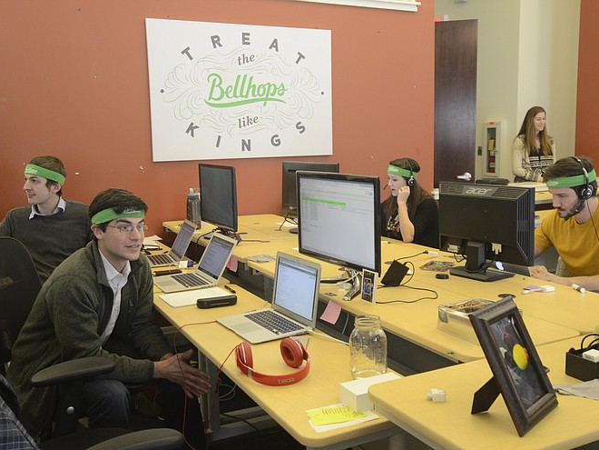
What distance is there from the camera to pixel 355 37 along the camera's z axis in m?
5.26

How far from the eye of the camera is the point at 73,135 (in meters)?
4.37

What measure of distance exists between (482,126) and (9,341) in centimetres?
642

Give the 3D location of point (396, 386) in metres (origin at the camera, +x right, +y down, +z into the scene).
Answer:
(0.25, 0.42, 1.59)

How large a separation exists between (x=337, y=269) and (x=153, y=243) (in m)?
1.69

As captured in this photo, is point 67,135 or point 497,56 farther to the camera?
point 497,56

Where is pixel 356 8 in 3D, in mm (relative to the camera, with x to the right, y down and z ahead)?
(478, -1819, 5225)

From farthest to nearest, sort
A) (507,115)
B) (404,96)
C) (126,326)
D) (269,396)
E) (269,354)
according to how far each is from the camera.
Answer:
(507,115)
(404,96)
(126,326)
(269,354)
(269,396)

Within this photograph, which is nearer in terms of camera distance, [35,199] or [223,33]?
[35,199]

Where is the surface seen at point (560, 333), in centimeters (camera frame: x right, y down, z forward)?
(85, 35, 201)

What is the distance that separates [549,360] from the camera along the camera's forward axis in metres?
1.76

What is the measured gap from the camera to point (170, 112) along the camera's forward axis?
4617 mm

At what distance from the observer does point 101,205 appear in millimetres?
2474

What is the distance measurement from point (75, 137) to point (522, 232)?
123 inches

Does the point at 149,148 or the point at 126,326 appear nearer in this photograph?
the point at 126,326

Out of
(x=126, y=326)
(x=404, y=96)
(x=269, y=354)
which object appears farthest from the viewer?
(x=404, y=96)

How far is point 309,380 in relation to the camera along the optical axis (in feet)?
6.14

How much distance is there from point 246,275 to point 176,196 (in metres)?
1.13

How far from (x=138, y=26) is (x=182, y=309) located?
8.54 ft

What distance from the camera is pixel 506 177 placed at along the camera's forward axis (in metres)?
7.42

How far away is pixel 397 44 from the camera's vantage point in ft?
17.8

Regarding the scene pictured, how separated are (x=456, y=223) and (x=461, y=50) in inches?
155

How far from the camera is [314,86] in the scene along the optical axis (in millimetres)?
5097
